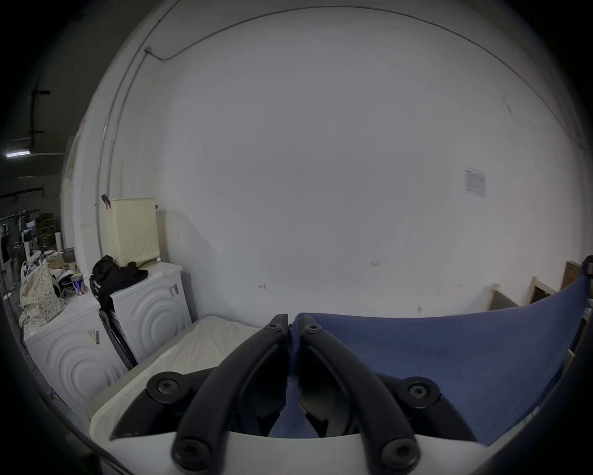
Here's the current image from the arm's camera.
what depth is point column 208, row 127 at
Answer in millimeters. Approx. 939 millimeters
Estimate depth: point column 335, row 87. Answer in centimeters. Approx. 73.9 centimeters
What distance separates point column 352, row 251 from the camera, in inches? Approx. 34.8 inches
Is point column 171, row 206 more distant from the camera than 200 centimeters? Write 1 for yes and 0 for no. 0
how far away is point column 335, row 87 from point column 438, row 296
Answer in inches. Approx. 53.5 inches
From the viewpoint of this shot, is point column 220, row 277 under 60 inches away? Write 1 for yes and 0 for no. 1
